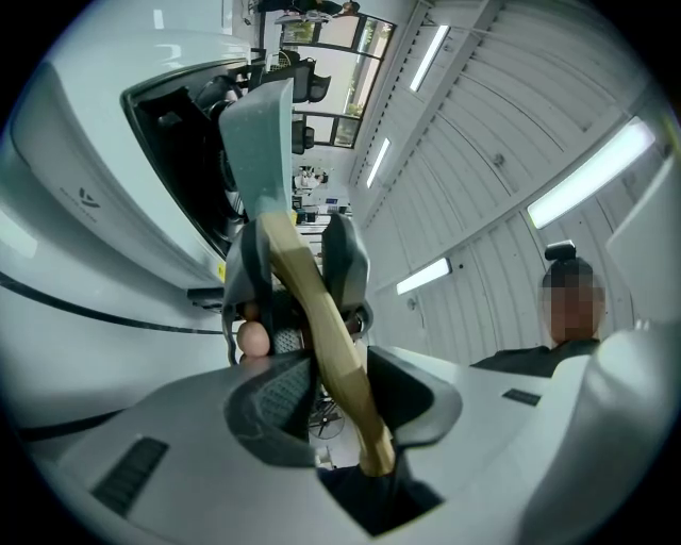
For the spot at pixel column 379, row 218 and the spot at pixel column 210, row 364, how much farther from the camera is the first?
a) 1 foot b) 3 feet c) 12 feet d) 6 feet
c)

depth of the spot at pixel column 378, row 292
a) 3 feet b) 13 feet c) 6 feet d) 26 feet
b)

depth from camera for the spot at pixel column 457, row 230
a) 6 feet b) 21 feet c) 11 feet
a)

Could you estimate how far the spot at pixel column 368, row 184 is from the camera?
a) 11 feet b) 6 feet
a)

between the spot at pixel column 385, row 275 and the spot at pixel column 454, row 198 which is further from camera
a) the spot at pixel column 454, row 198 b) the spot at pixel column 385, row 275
b)

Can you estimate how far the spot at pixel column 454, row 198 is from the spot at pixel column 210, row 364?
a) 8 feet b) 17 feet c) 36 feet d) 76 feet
a)

